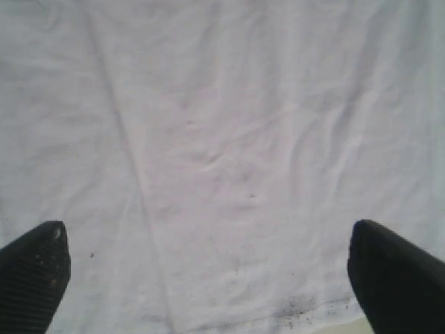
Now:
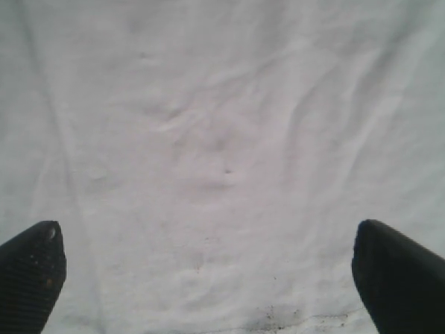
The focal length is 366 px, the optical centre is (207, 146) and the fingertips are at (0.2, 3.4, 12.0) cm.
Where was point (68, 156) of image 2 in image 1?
[143, 193]
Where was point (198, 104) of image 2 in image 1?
[228, 151]
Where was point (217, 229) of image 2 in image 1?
[248, 239]
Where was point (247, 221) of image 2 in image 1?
[269, 231]
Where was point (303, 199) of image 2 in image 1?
[306, 211]
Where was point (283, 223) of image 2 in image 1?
[294, 230]
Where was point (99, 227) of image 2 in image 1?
[165, 244]
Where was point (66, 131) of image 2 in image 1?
[141, 176]
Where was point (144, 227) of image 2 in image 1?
[197, 241]
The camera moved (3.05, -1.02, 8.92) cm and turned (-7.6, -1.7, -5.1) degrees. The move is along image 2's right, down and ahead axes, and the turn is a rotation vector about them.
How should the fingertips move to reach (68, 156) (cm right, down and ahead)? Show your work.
Match in image 1: (143, 193)
Lens distortion: small
Corrected for the turn = (143, 193) rotated by (7.6, 1.7, 5.1) degrees = (153, 139)
Parallax in x = 153 − 68 = 85 px
Pixels from centre = 153 − 207 = -54 px
Depth = (focal length × move right − pixels from centre × move ahead) ÷ parallax = (366 × 3.05 − (-54) × 8.92) ÷ 85 = (1116.3 − (-481.68)) ÷ 85 = 1597.98 ÷ 85 = 18.8 cm
Right of the camera = (x − centre x) × depth ÷ focal length = (68 − 207) × 18.8 ÷ 366 = -7.1 cm
Down from the camera = (y − centre y) × depth ÷ focal length = (156 − 146) × 18.8 ÷ 366 = 0.5 cm
Offset = (right, down, depth) − fingertips = (-7.1, 0.5, 18.8) − (0.2, 3.4, 12.0) = (-7.3, -2.9, 6.8) cm
Would the fingertips close on that exact spot? no
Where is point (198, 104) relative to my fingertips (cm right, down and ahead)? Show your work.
Match in image 1: (228, 151)
Lens distortion: small
Corrected for the turn = (228, 151) rotated by (7.6, 1.7, 5.1) degrees = (241, 105)
Parallax in x = 241 − 198 = 43 px
Pixels from centre = 241 − 207 = 34 px
Depth = (focal length × move right − pixels from centre × move ahead) ÷ parallax = (366 × 3.05 − 34 × 8.92) ÷ 43 = (1116.3 − 303.28) ÷ 43 = 813.02 ÷ 43 = 18.9 cm
Right of the camera = (x − centre x) × depth ÷ focal length = (198 − 207) × 18.9 ÷ 366 = -0.5 cm
Down from the camera = (y − centre y) × depth ÷ focal length = (104 − 146) × 18.9 ÷ 366 = -2.2 cm
Offset = (right, down, depth) − fingertips = (-0.5, -2.2, 18.9) − (0.2, 3.4, 12.0) = (-0.7, -5.6, 6.9) cm
Would the fingertips close on that exact spot? no
